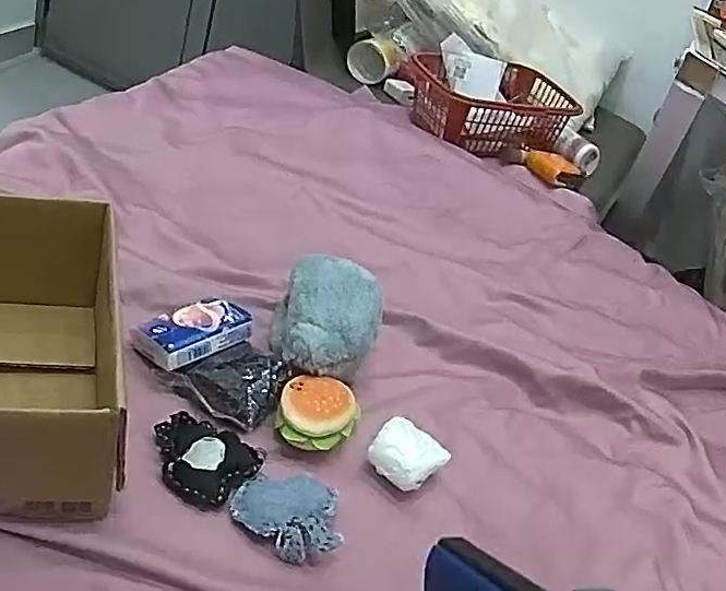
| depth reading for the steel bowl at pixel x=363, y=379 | not visible |
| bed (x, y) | x=557, y=322 |
